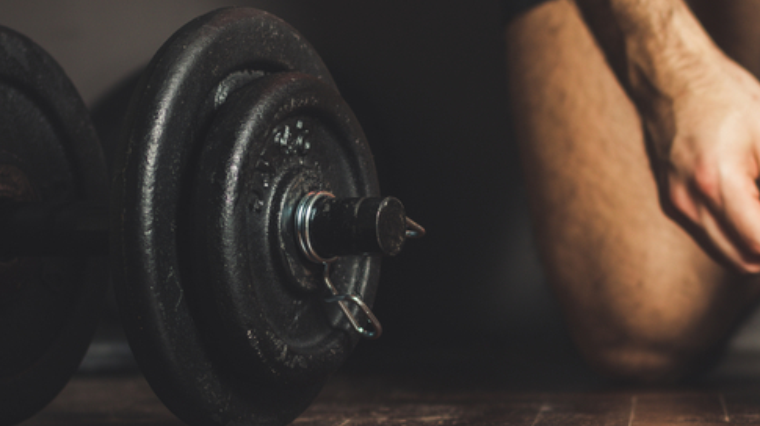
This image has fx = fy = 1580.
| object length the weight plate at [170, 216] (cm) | 19.3 |
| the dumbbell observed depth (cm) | 81.1 |
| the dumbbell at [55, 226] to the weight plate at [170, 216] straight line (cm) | 9.6 |
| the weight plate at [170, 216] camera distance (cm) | 74.5 |
